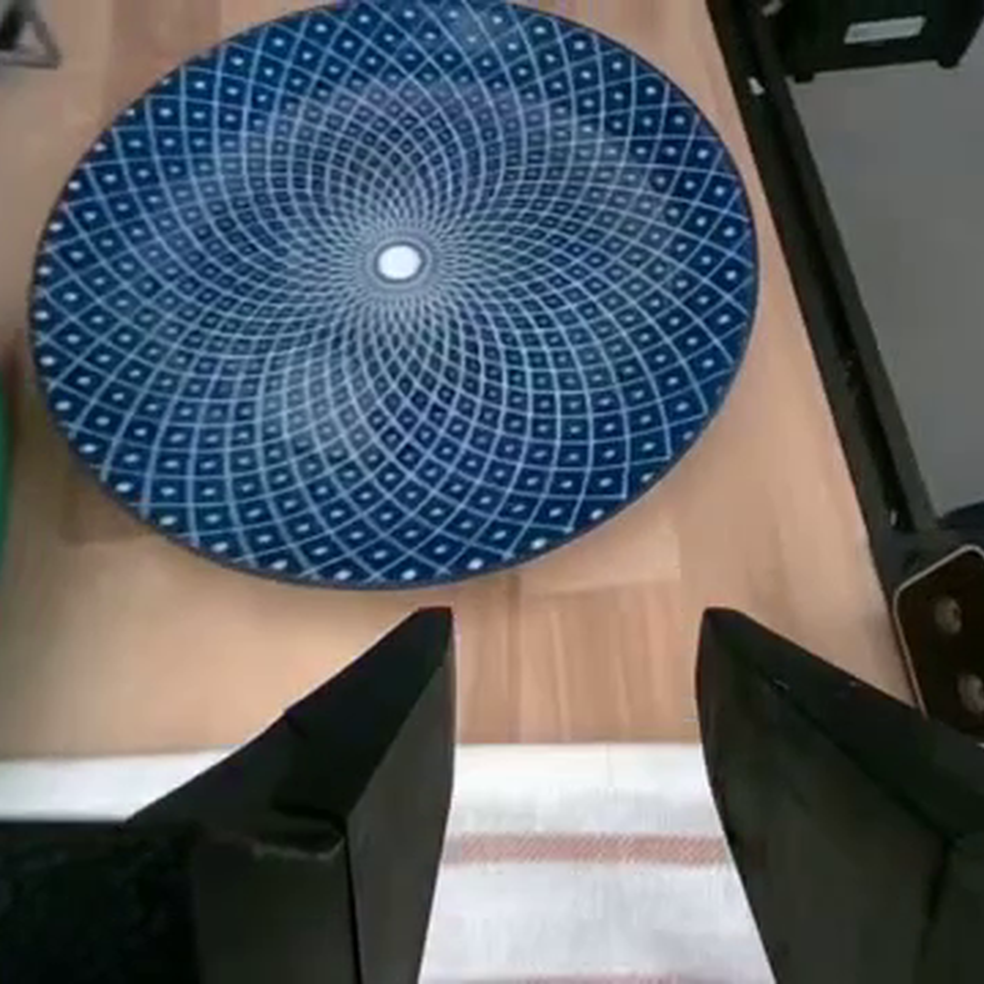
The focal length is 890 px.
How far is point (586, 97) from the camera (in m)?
0.290
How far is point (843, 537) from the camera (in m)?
0.246
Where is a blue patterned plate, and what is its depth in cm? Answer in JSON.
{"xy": [397, 274], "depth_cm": 27.2}
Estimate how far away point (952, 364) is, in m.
1.065
